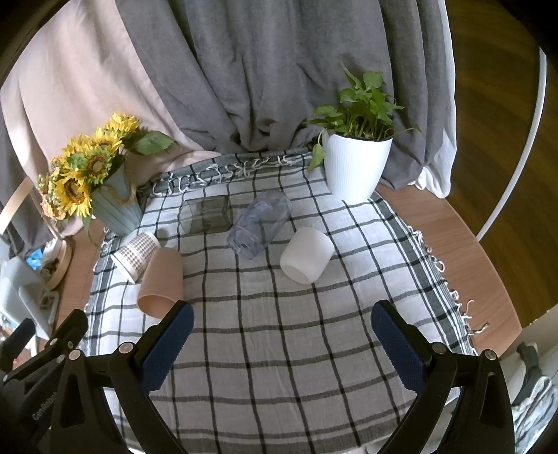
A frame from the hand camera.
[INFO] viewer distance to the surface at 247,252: 34.4 cm.
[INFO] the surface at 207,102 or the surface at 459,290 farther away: The surface at 207,102.
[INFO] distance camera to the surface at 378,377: 22.3 cm.
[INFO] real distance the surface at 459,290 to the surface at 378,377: 22.8 cm.
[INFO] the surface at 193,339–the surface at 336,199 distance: 38.3 cm.
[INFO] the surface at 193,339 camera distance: 27.7 cm.
